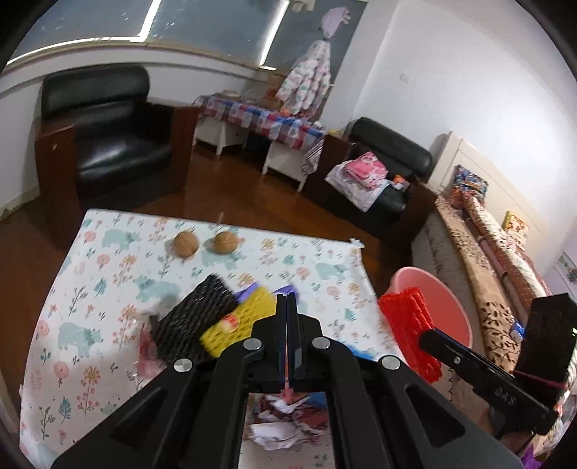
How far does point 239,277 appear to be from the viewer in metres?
0.304

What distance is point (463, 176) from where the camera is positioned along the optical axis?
56.77 inches

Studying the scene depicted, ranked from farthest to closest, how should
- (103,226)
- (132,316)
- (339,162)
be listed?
(339,162) > (103,226) > (132,316)

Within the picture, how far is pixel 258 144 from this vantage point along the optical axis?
2.179 meters

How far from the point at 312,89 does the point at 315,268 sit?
72.34 inches

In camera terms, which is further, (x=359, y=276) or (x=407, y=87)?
(x=407, y=87)

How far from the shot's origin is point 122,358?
16.1 centimetres

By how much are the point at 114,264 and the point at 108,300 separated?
5.9 centimetres

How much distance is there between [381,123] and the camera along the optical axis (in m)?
1.771

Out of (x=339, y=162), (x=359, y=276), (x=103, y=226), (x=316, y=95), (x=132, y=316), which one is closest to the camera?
(x=132, y=316)

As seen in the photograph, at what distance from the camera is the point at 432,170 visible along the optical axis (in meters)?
1.661

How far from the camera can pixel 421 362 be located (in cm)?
14.6

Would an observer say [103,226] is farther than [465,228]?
No

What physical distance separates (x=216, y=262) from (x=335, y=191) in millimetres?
1413

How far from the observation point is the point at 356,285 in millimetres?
369

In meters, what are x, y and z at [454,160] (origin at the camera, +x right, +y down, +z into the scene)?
(1.528, -0.766, 1.495)

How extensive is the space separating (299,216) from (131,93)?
1.451 m

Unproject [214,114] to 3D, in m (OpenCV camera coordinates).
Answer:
(-0.657, -1.180, 1.687)

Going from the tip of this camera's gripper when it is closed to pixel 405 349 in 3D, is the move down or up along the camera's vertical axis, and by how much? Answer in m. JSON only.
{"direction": "down", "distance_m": 0.058}

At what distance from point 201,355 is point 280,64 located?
2779 millimetres

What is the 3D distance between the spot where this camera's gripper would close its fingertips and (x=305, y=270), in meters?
0.231

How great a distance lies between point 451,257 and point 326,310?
90.9 centimetres

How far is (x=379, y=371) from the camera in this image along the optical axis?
61mm

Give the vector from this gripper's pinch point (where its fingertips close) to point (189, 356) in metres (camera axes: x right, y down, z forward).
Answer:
(-0.086, 0.063, 0.034)

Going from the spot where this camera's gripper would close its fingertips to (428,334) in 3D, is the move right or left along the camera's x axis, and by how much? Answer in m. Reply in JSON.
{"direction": "right", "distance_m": 0.115}

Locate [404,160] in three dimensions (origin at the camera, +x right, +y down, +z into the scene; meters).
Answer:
(1.036, -0.742, 1.661)

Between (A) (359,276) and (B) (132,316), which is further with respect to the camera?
(A) (359,276)
